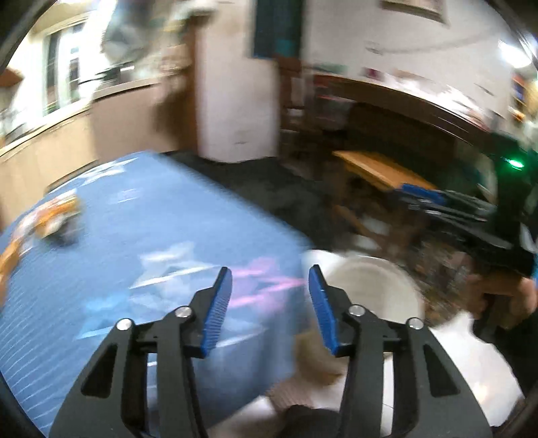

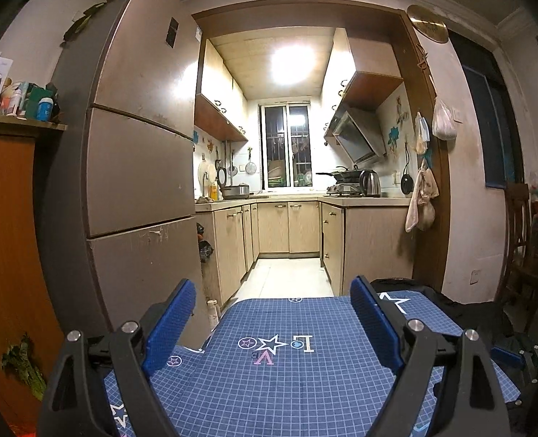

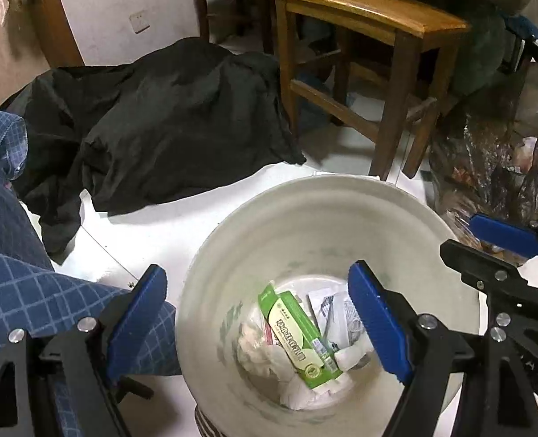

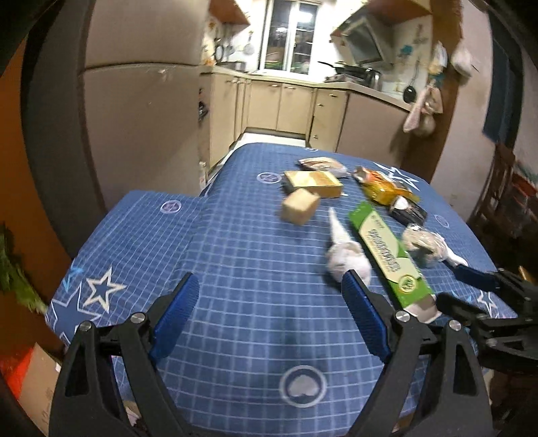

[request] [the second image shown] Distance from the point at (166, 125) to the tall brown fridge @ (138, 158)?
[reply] 207mm
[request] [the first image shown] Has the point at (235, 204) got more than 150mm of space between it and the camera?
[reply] yes
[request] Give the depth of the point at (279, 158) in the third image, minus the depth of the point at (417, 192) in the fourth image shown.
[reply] 296mm
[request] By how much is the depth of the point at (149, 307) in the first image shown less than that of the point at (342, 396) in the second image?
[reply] 99mm
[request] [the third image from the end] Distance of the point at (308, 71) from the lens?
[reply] 2199mm
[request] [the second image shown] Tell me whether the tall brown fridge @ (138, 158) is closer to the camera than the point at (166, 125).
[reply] yes
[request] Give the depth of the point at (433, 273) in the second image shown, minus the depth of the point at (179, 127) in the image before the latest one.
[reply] 413mm
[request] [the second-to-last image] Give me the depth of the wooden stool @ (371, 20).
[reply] 302mm
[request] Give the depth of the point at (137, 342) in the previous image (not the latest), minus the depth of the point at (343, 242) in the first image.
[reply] -918mm
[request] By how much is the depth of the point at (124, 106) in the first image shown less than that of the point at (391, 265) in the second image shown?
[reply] 429mm
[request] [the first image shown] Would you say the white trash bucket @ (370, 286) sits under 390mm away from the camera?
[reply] no
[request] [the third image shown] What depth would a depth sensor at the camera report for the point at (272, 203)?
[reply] 253mm
